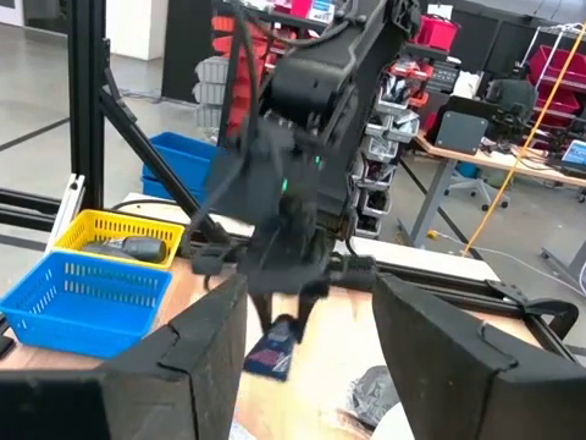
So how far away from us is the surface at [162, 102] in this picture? It's 4.38 m away.
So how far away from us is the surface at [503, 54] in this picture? It's 4.60 m away.
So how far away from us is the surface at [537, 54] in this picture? It's 4.25 m away.
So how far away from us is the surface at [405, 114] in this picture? It's 2.13 m away.
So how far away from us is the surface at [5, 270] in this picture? It's 1.67 m away.
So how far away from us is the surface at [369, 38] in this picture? It's 0.40 m away.
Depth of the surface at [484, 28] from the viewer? Roughly 4.53 m.
